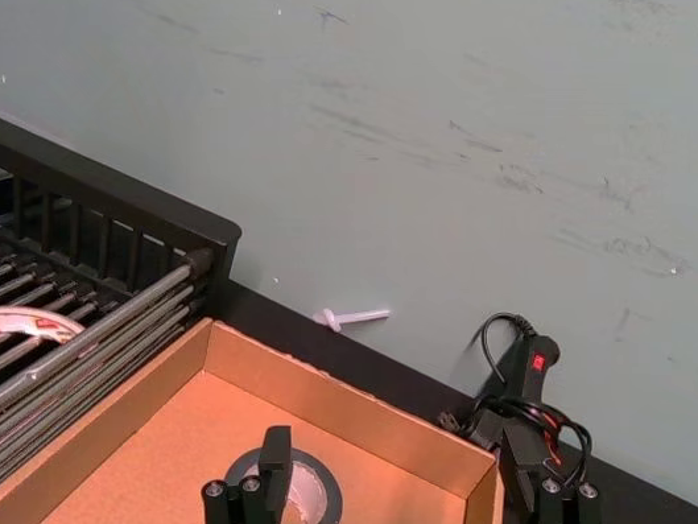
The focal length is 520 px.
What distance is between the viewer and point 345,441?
0.33 metres

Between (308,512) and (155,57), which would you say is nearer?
(308,512)

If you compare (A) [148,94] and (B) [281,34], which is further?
(A) [148,94]

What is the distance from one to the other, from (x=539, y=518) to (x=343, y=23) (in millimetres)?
316

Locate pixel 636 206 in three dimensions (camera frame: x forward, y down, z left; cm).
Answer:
(32.1, -3.5, -18.3)

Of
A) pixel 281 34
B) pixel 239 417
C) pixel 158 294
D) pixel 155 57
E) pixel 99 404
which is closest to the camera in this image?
pixel 99 404

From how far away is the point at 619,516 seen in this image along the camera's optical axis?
334 millimetres

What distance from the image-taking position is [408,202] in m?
0.38

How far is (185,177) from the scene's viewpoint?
440 mm

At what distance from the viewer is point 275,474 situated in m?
0.16

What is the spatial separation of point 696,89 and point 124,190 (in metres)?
0.35

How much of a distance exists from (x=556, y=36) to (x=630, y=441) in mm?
294

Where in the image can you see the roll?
(298, 495)

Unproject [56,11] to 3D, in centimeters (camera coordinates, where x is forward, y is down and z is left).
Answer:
(43.0, -19.7, 23.0)

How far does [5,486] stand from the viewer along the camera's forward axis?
20.4 centimetres

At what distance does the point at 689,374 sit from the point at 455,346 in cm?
16.5

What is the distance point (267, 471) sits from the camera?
6.25 inches

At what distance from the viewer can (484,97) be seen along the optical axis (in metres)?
0.33
